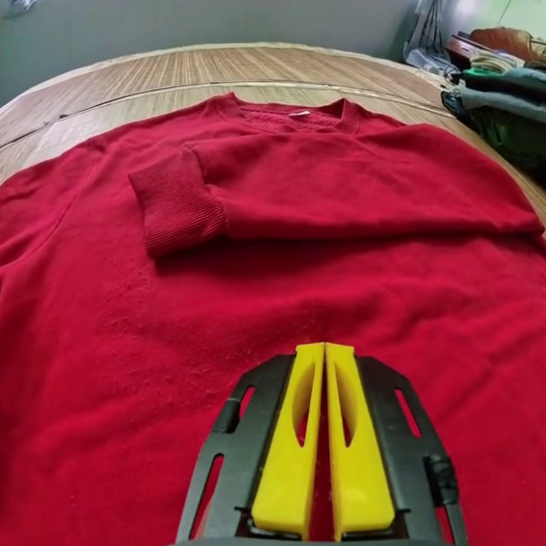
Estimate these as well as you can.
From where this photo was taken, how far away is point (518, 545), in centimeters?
Close to 6.8 centimeters.
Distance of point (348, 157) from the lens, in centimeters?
Estimated at 28.5 centimeters.
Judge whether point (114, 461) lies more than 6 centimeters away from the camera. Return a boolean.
true
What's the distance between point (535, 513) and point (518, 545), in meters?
roughly 0.027 meters
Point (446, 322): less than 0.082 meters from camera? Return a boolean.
false
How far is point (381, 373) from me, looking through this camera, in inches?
It's roughly 3.7 inches from the lens.
